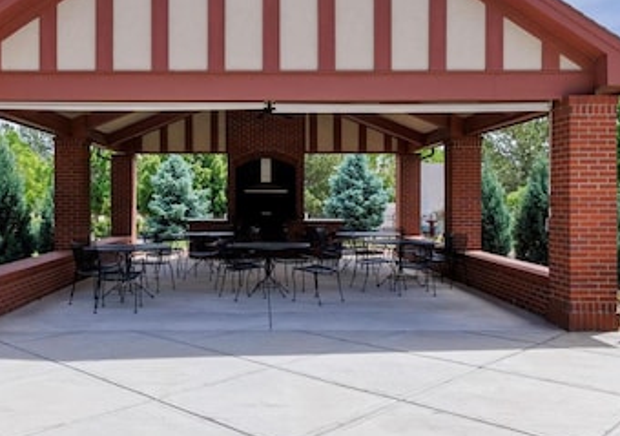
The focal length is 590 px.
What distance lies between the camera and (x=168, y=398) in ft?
16.8

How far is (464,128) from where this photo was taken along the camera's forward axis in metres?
12.5

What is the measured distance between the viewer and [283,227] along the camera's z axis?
51.1ft

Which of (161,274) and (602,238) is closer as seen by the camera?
(602,238)

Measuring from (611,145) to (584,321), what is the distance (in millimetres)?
2358

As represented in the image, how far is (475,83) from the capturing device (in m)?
7.89

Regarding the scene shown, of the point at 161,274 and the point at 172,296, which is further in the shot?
the point at 161,274

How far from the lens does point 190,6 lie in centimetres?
752

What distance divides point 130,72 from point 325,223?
9766 mm

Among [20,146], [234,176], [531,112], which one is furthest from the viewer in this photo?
[20,146]

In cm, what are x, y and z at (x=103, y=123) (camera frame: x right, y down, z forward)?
(-459, -211, 1268)

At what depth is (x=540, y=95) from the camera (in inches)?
315

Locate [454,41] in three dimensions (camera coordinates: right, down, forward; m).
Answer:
(1.92, -2.36, 7.82)

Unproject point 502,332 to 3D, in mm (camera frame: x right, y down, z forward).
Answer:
(2507, 1494, 7870)

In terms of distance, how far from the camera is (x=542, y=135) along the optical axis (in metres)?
37.6

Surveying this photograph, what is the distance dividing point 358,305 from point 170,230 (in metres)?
14.4

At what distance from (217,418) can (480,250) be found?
375 inches

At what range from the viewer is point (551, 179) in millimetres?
8467

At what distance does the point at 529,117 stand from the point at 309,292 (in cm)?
493

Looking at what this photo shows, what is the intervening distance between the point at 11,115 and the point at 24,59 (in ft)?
9.09

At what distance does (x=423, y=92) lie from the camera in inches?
310

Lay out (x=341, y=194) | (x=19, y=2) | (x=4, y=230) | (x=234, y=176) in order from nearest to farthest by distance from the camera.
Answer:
(x=19, y=2), (x=4, y=230), (x=234, y=176), (x=341, y=194)

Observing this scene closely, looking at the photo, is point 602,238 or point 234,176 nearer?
point 602,238
